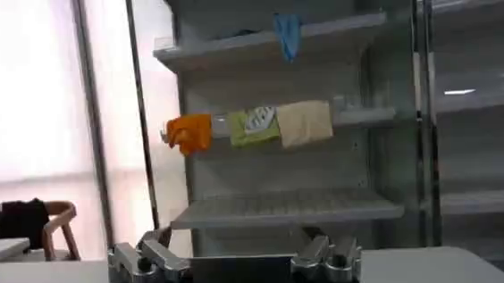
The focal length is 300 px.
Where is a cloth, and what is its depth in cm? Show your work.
Position in the image: (304, 116)
Endpoints: (279, 128), (330, 117)
Size in the image = sqrt((330 - 279)**2 + (128 - 117)**2) = 52 px
True size ~ 19.1 cm
Distance from the camera = focal length * true size / size in the image = 300 * 19.1 / 52 = 110.2 cm
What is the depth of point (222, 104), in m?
1.57
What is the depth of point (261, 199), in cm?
142.2
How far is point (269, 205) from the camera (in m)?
1.30
